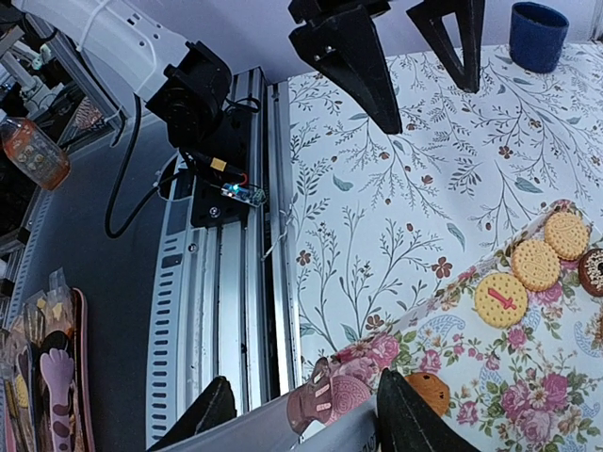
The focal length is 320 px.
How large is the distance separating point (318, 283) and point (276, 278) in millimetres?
44

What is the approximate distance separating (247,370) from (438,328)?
0.558 feet

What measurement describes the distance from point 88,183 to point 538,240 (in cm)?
65.4

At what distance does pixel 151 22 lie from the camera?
248 mm

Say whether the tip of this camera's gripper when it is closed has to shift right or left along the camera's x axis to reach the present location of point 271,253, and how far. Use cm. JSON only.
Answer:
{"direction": "left", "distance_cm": 3.2}

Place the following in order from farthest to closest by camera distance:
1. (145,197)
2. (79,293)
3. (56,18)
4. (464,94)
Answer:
(145,197), (464,94), (79,293), (56,18)

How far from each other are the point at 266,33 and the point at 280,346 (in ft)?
1.515

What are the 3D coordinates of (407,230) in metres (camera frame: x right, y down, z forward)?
(0.099, 0.006, 0.292)

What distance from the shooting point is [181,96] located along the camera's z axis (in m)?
0.277

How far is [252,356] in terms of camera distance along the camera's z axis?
0.882 feet

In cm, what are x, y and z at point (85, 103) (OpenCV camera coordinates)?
(-51.8, -28.8, 60.7)

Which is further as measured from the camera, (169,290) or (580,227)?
(169,290)

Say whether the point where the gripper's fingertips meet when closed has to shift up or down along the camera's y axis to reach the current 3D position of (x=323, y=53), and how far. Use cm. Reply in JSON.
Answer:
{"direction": "up", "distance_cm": 15.5}

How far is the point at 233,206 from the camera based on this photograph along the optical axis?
34.9 centimetres

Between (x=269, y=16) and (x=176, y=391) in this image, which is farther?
(x=269, y=16)

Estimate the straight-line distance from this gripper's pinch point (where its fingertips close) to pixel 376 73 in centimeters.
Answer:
14.6

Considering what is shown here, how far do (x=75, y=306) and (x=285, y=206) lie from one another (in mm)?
288

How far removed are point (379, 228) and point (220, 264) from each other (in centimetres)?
16.5

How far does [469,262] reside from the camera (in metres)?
0.259

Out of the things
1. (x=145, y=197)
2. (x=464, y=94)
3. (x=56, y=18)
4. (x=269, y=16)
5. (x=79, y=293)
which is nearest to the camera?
(x=56, y=18)

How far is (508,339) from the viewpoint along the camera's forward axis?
0.212 meters

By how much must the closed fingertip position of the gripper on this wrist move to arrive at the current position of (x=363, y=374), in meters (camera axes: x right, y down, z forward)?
(0.046, 0.066, 0.137)

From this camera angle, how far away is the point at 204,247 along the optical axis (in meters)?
0.342

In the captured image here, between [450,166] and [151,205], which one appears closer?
[450,166]

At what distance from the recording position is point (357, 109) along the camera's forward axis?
394 millimetres

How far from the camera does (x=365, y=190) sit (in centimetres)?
32.6

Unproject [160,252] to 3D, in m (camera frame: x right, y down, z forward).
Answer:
(-0.168, 0.034, 0.355)
